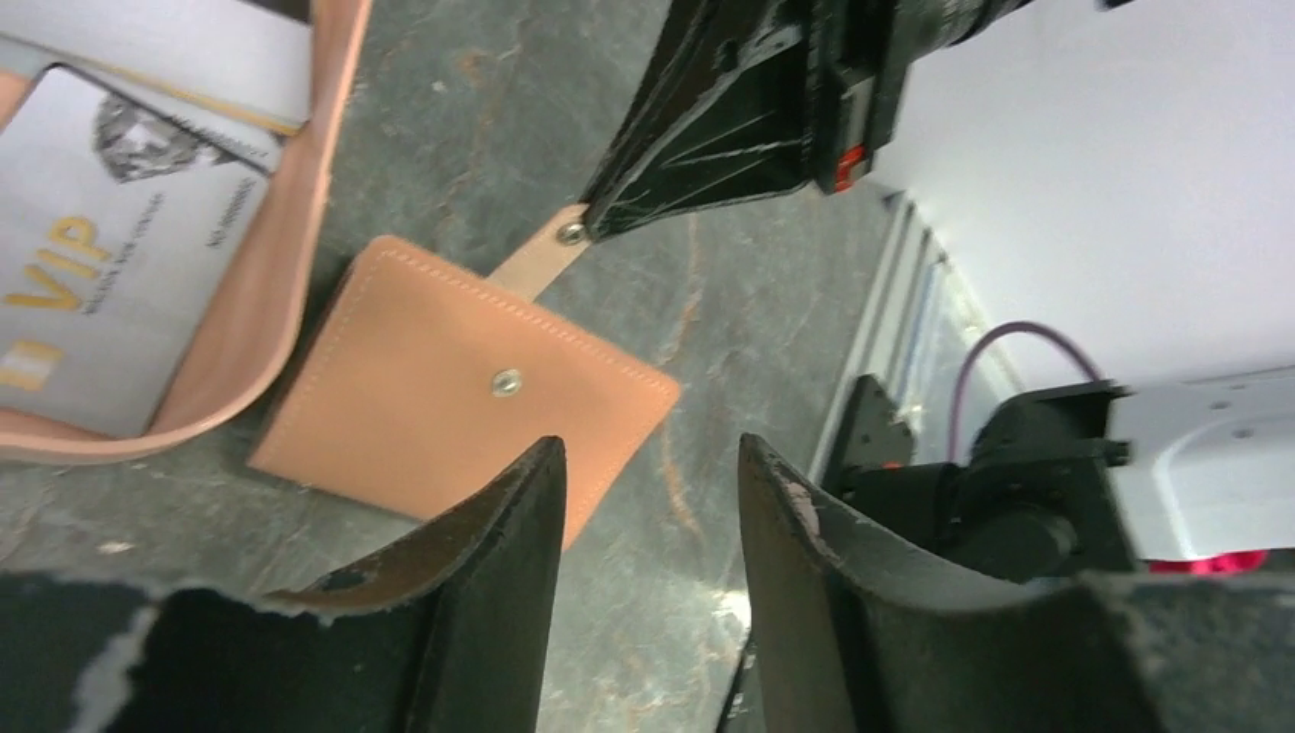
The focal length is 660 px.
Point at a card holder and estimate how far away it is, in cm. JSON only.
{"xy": [446, 374], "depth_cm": 20.3}
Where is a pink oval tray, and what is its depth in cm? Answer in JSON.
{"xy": [240, 350], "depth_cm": 17.7}
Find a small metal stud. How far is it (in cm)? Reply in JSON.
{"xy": [506, 382], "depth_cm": 21.4}
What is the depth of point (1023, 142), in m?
0.500
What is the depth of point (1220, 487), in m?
0.246
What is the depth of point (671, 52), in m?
0.203
